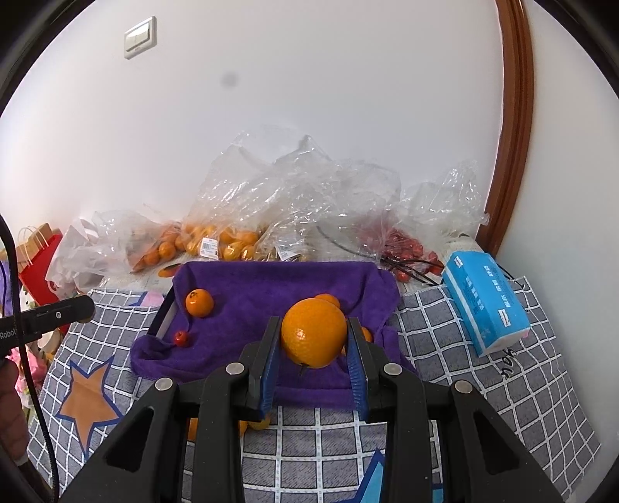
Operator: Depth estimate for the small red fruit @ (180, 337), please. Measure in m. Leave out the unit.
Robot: 0.279
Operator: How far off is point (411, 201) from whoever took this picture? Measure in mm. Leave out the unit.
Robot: 426
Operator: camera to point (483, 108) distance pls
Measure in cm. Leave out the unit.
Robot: 33.0
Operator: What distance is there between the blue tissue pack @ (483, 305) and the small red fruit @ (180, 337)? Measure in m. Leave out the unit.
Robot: 0.406
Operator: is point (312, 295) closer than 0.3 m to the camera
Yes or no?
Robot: No
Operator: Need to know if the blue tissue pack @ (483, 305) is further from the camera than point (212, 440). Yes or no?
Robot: Yes
